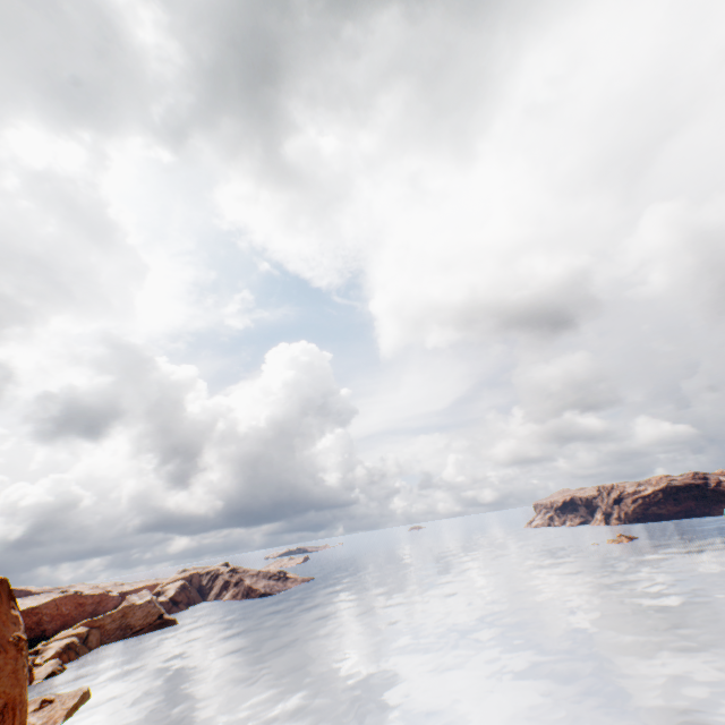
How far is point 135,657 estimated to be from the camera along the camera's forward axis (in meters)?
71.6

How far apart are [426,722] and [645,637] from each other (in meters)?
30.0

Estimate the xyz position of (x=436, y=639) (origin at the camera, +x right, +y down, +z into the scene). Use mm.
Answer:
(11168, 41689, 54562)

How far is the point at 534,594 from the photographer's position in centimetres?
6956

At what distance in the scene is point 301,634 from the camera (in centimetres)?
6825

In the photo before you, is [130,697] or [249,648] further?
[249,648]

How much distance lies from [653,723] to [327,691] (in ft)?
108

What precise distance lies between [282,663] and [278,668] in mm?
2175

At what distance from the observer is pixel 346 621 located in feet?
237

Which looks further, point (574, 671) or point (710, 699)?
point (574, 671)

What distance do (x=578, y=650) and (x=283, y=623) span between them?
197 ft

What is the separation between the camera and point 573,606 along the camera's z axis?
5884 centimetres

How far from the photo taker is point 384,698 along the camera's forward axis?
39750 mm

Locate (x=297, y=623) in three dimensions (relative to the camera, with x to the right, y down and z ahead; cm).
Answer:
(-1379, 5528, 7675)

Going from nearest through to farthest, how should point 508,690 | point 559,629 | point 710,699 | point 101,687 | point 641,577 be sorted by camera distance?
point 710,699 → point 508,690 → point 559,629 → point 101,687 → point 641,577

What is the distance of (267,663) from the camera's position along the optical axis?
56.3 m

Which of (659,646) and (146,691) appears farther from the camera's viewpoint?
(146,691)

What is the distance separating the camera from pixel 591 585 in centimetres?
6912

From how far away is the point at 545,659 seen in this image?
139 ft

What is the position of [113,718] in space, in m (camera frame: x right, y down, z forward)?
(-31.47, 45.09, 45.88)

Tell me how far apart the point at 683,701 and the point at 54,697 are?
76549 millimetres

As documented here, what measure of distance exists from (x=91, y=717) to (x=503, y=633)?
5646 cm

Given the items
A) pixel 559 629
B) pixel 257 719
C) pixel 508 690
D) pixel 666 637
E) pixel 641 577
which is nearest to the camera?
pixel 508 690
